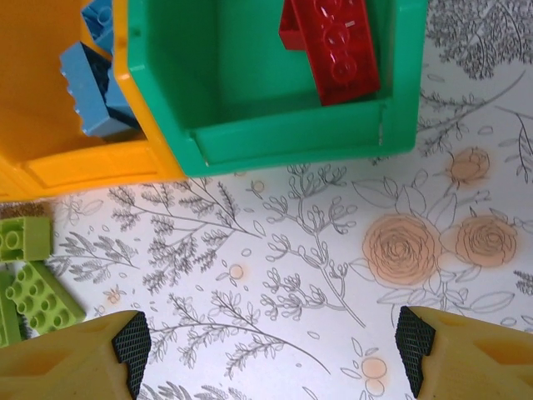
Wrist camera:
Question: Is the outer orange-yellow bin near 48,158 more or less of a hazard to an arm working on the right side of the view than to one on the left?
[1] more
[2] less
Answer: 2

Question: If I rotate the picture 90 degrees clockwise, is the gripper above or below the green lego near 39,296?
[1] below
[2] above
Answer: 1

